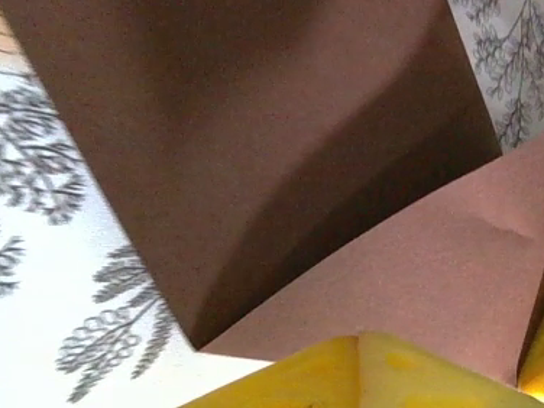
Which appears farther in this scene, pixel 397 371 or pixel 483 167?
pixel 483 167

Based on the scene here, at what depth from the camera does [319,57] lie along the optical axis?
0.12 metres

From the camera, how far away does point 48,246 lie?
0.10 m

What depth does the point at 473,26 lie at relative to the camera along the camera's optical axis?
14.6 centimetres

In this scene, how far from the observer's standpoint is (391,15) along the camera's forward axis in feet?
0.44

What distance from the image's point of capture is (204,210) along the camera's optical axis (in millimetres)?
112

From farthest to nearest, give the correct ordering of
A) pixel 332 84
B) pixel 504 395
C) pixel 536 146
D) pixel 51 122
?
pixel 536 146, pixel 332 84, pixel 51 122, pixel 504 395

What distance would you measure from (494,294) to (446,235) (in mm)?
24

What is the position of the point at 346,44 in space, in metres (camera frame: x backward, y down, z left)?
(-0.127, -0.037, -0.017)

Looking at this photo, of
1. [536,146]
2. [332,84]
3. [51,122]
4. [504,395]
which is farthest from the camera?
[536,146]

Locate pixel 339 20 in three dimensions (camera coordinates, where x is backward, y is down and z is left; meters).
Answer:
(-0.126, -0.042, -0.015)

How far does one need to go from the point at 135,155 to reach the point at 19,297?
3.0 centimetres

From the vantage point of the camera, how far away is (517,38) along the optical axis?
154 mm

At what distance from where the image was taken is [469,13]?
0.478ft

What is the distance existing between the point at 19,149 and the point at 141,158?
2.0cm

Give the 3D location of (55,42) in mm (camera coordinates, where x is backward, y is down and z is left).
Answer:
(-100, -28, 37)

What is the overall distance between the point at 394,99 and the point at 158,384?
8.0 cm

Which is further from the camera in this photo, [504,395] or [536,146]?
[536,146]

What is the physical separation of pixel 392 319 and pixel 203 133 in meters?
0.06

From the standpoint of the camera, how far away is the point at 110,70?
0.343 ft

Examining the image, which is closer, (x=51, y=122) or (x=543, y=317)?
(x=51, y=122)

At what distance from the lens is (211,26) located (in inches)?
4.45

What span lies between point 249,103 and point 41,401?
64 millimetres
